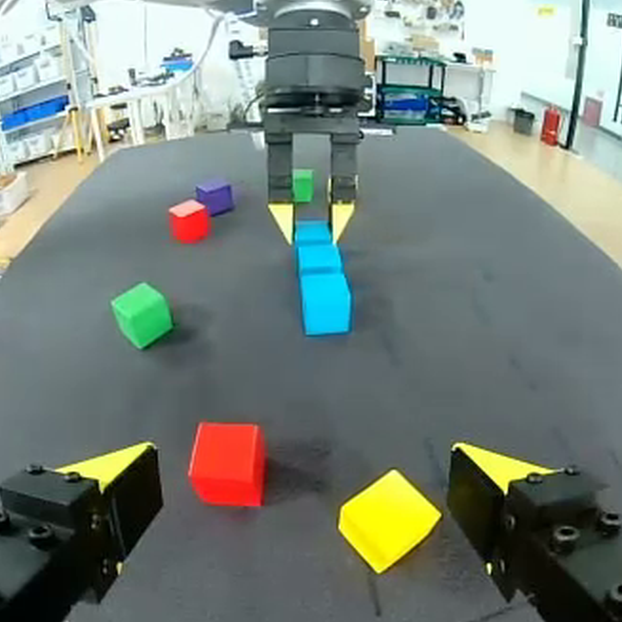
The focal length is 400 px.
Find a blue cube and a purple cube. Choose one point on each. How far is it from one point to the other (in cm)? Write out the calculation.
Blue cube: pixel (326, 290), depth: about 26.5 cm
Purple cube: pixel (215, 194), depth: about 41.5 cm
Gap in the image plane: about 16.1 cm
Depth gap = 41.5 - 26.5 = 15.0 cm
Total distance = sqrt(gap in the image plane^2 + depth gap^2) = sqrt(16.1^2 + 15.0^2) = 22.0 cm
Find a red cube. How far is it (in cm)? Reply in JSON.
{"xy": [227, 451], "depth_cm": 17.0}
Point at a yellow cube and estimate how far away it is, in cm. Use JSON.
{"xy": [388, 518], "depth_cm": 14.4}
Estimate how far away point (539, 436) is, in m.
0.20
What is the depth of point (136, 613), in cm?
12.8
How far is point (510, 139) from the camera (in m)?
3.73
